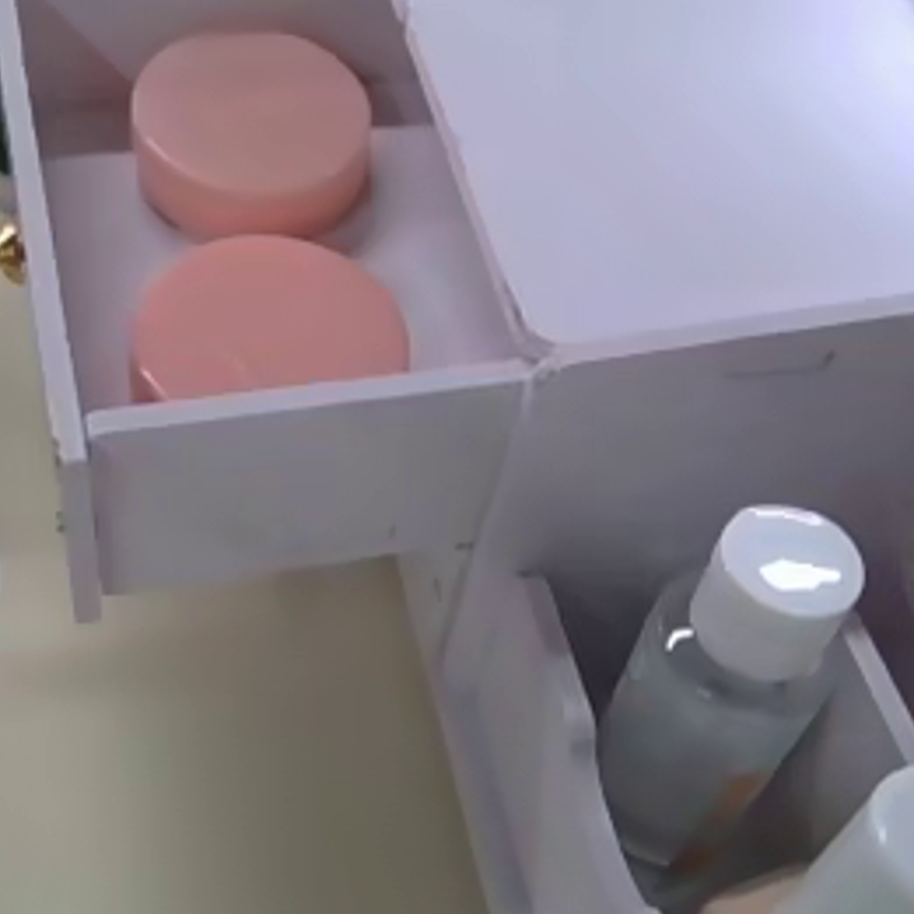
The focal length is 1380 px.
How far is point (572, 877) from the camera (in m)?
0.246
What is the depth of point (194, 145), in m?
0.295
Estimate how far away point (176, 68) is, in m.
0.308
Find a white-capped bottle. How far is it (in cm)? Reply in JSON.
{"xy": [723, 691], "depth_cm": 22.3}
